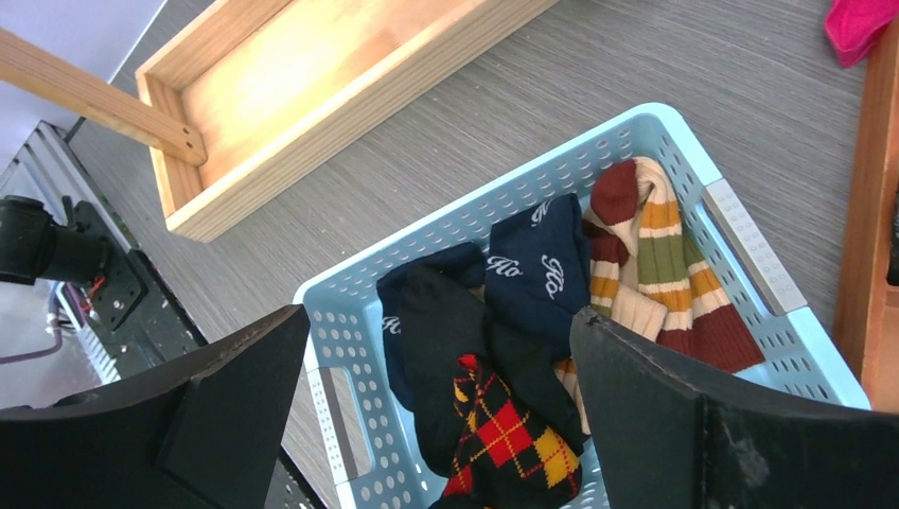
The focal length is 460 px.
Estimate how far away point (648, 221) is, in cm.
31.1
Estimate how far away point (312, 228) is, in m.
0.464
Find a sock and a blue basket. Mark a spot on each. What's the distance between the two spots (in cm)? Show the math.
Sock: pixel (538, 260), depth: about 32.7 cm
Blue basket: pixel (804, 370), depth: about 24.0 cm
Offset in the image plane: about 13.7 cm
Depth offset = 32.7 - 24.0 = 8.7 cm
Distance = sqrt(offset in the image plane^2 + depth offset^2) = sqrt(13.7^2 + 8.7^2) = 16.2 cm
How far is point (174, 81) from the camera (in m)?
0.565
